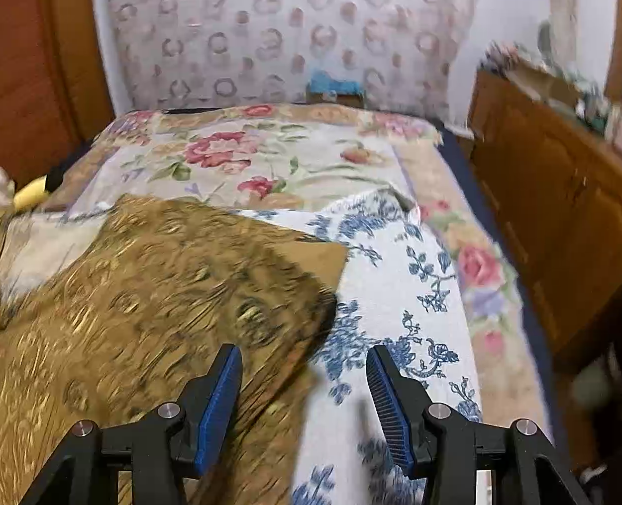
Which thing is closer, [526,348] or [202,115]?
[526,348]

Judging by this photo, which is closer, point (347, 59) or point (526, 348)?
point (526, 348)

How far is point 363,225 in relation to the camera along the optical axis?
21.9cm

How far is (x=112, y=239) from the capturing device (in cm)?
21.6

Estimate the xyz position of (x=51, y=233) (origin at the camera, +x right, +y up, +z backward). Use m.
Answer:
(-0.256, 0.025, -0.230)

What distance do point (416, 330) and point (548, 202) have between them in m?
1.168

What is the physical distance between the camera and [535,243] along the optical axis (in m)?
1.016

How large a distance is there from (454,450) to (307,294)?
4.34 inches

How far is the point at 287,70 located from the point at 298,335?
5.961 ft

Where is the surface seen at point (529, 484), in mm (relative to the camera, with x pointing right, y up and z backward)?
(49, -50, -41)

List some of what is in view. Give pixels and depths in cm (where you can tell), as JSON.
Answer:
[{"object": "cloth", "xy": [132, 313]}, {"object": "patterned drape", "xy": [281, 20], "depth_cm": 137.8}, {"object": "wooden sideboard", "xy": [570, 214], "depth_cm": 78.9}]

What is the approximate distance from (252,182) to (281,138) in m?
0.288

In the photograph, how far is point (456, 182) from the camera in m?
0.834

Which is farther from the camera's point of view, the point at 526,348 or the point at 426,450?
the point at 526,348

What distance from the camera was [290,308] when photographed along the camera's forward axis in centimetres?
15.2

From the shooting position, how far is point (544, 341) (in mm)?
426

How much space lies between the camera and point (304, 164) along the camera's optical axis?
85.2 centimetres

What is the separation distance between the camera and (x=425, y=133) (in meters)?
1.064
